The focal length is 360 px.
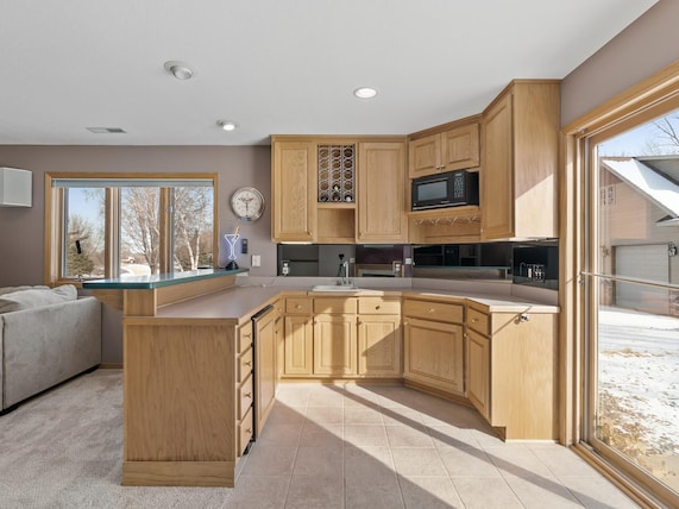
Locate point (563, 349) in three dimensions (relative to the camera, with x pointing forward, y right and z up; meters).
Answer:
(2.30, 1.44, -0.61)

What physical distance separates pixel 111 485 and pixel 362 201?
8.95 feet

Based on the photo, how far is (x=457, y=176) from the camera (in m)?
3.02

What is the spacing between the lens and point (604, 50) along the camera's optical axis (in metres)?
1.97

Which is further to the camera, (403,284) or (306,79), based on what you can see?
(403,284)

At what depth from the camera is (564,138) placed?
2.32m

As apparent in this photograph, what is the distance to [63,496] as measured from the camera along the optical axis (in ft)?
6.03

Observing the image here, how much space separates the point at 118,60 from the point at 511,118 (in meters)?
2.50

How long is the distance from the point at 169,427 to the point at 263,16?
2127 mm

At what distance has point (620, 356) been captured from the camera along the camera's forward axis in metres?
2.05

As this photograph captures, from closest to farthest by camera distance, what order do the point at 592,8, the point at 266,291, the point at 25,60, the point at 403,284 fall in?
the point at 592,8
the point at 25,60
the point at 266,291
the point at 403,284

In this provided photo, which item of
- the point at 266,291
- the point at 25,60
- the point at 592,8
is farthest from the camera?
the point at 266,291

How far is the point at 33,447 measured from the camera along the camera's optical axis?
7.50ft

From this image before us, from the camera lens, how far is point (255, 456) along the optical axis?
85.9 inches

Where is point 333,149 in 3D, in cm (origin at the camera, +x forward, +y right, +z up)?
(355, -6, 104)

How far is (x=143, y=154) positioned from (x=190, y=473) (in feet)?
10.6

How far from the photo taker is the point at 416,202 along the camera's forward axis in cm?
332

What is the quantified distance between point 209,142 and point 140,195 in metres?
1.00

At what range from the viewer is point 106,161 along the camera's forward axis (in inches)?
152

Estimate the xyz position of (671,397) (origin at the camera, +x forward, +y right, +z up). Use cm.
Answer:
(173, 162, -70)

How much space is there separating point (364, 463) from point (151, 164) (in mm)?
3515

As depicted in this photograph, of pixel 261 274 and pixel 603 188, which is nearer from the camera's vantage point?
pixel 603 188

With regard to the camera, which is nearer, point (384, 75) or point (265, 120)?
point (384, 75)
